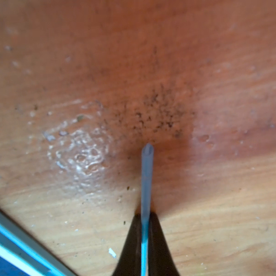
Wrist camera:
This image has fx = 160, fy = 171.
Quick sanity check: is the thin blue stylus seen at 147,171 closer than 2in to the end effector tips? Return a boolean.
true
